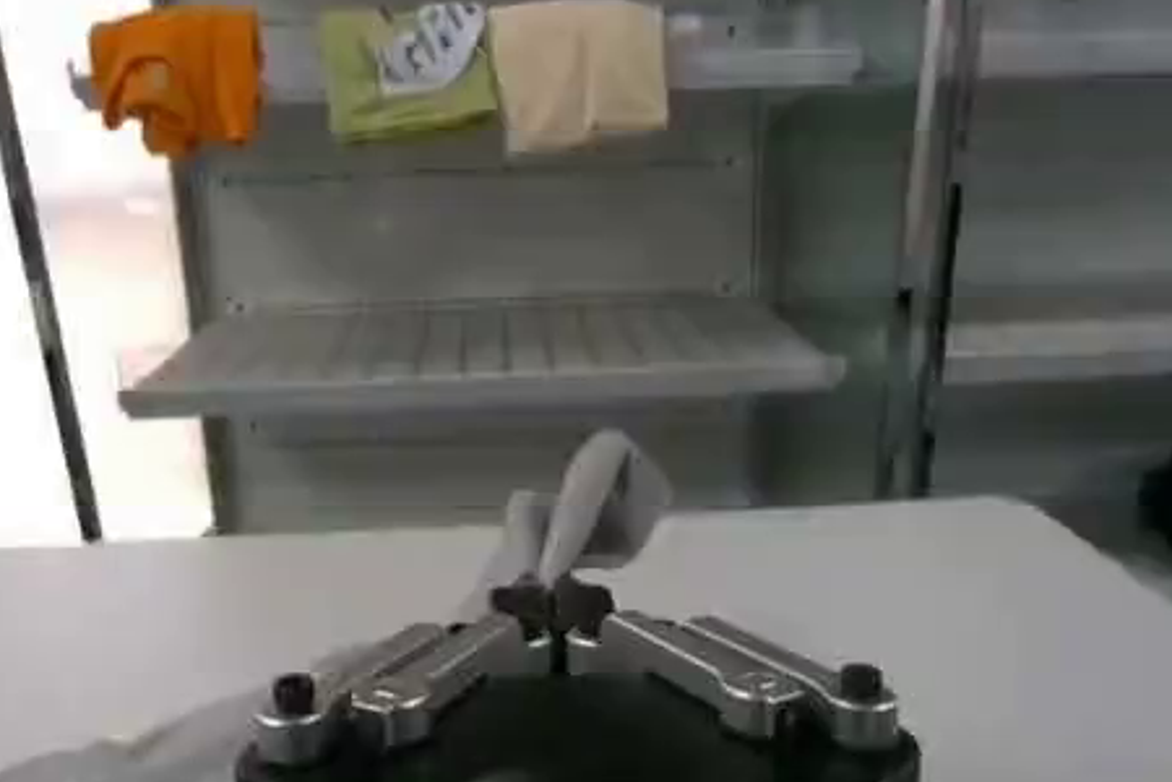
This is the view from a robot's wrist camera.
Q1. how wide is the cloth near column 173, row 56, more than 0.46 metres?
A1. No

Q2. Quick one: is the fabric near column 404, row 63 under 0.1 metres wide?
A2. No

